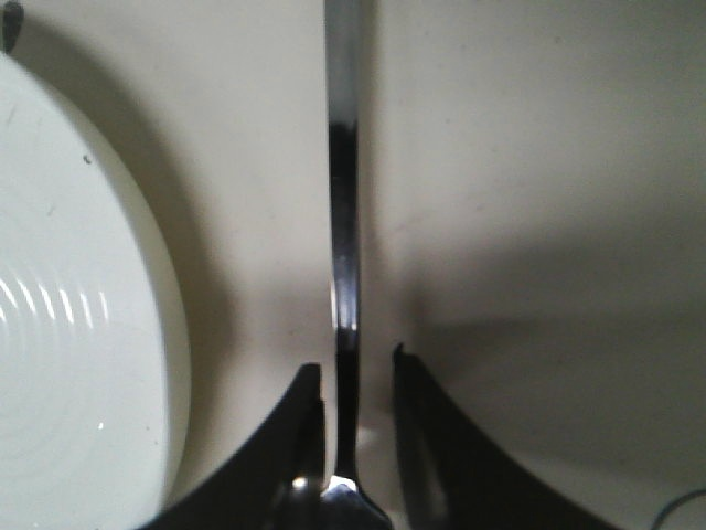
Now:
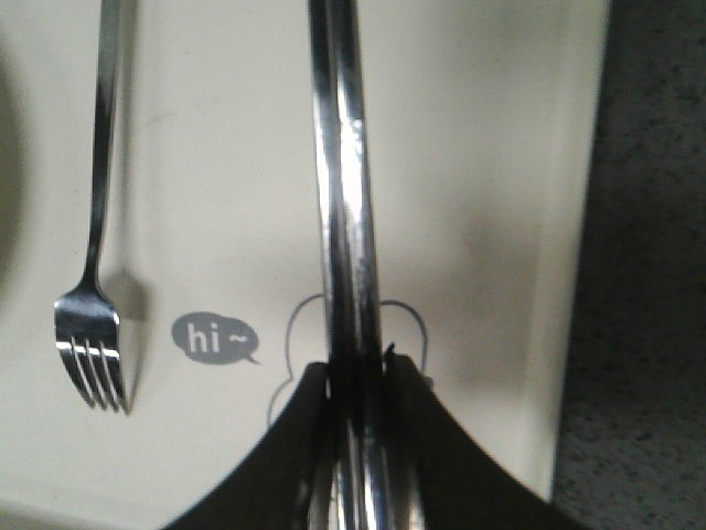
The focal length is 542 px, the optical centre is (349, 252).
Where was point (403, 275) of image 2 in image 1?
out of view
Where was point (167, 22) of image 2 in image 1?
[414, 73]
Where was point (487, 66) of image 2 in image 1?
out of view
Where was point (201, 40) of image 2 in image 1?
[473, 92]
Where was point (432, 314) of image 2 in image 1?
out of view
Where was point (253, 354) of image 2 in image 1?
out of view
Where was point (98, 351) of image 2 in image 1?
out of view
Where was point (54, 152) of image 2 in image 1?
[260, 278]
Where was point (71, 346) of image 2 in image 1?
out of view
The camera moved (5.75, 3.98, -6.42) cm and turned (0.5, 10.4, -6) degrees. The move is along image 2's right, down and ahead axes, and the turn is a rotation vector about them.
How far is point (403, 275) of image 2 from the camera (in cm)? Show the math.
Match in image 1: out of view, so can't triangulate
Depth ≈ 17.7 cm
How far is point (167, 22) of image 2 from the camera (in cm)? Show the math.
Match in image 1: (414, 73)
Lens distortion: small
With the camera's turn undone = (414, 73) rotated by (-0.5, -10.4, 6) degrees = (333, 82)
Parallax in x = 333 - 167 = 166 px
Pixels from centre = 333 - 349 = -16 px
Depth = (focal length * move right - pixels from centre * move ahead) / parallax = (542 * 5.75 - (-16) * (-6.42)) / 166 = (3116.5 - 102.72) / 166 = 3013.78 / 166 = 18.2 cm
